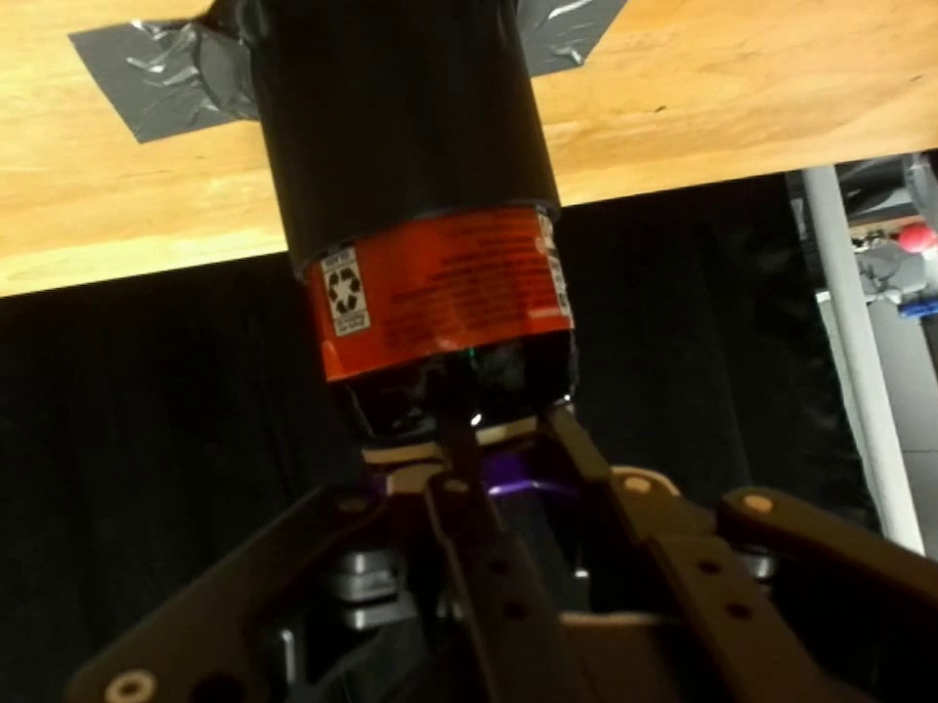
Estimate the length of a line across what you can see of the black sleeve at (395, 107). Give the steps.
True size ≈ 6.9 cm
Edges: (264, 138), (529, 77)
Size in the image = sqrt((529 - 264)^2 + (138 - 77)^2) = 272 px
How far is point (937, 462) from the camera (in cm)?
367.3
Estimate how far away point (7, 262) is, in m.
0.349
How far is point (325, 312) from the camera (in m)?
0.172
